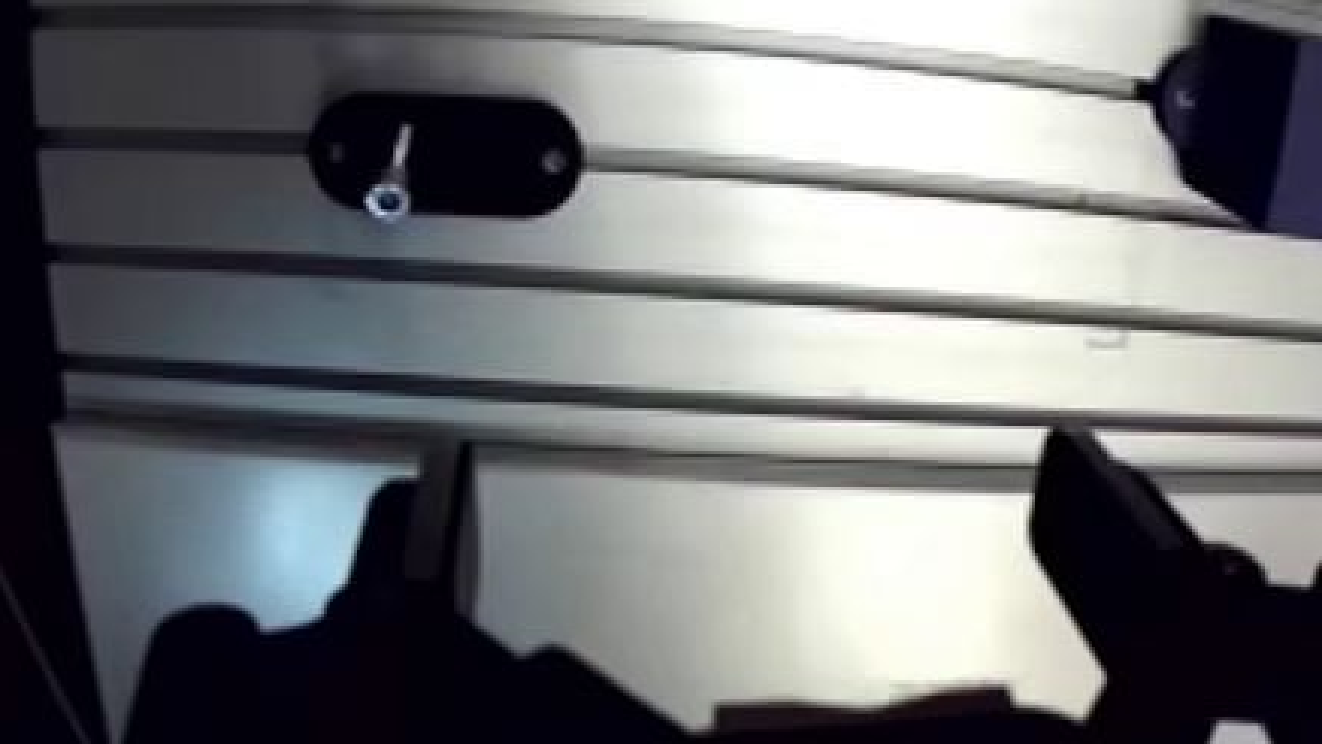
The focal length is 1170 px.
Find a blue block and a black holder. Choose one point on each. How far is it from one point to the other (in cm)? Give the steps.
Blue block: pixel (1314, 131), depth: about 36.1 cm
Black holder: pixel (488, 155), depth: about 42.7 cm
Difference across the image: about 30.8 cm
Depth difference = 42.7 - 36.1 = 6.6 cm
Straight-line distance = sqrt(difference across the image^2 + depth difference^2) = sqrt(30.8^2 + 6.6^2) = 31.5 cm
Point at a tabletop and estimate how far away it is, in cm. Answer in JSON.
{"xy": [797, 355], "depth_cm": 47.4}
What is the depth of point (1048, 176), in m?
0.44
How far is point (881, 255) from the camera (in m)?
0.46
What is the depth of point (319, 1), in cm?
42.1
